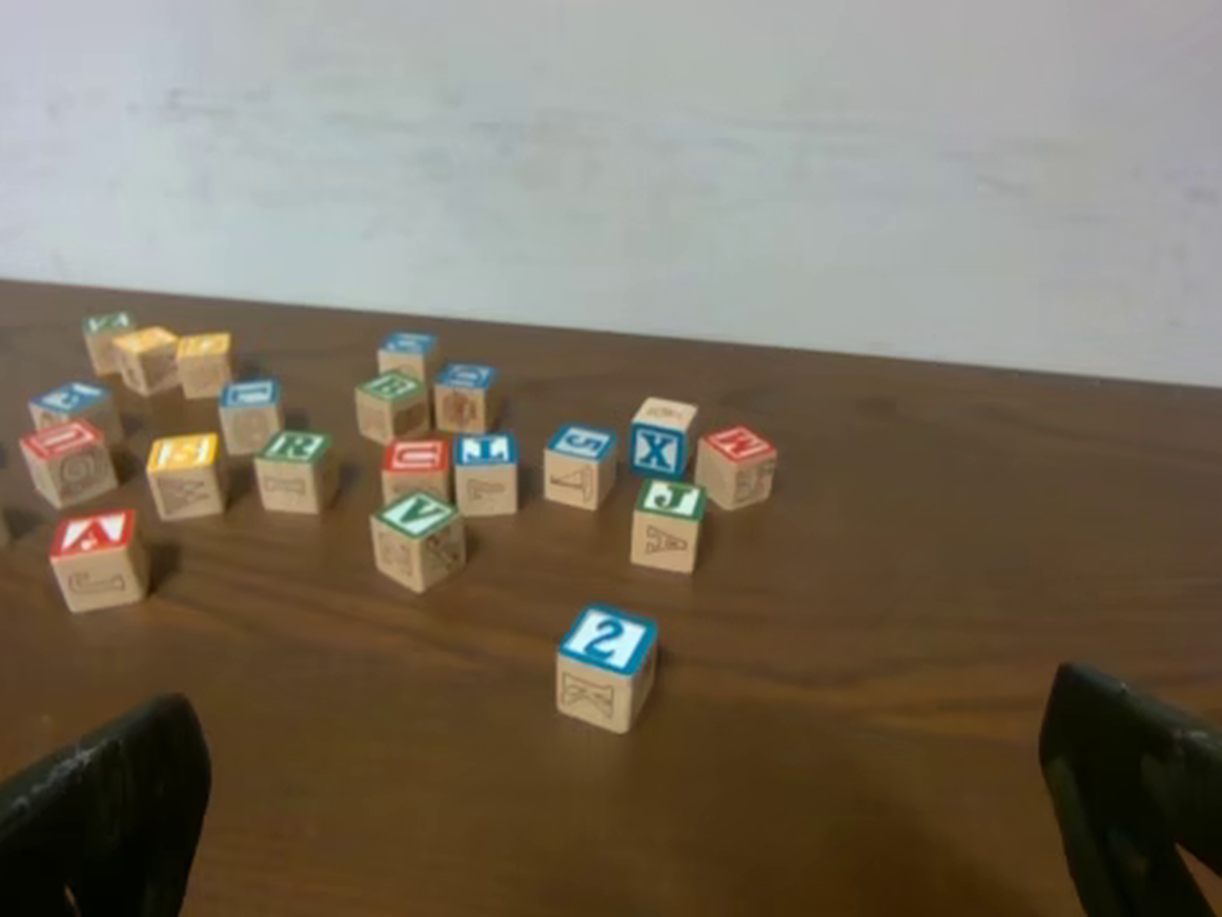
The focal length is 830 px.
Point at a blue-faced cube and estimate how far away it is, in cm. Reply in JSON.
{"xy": [579, 457], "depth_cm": 41.3}
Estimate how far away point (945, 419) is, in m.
0.526
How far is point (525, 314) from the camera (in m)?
0.632
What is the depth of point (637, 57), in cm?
53.2
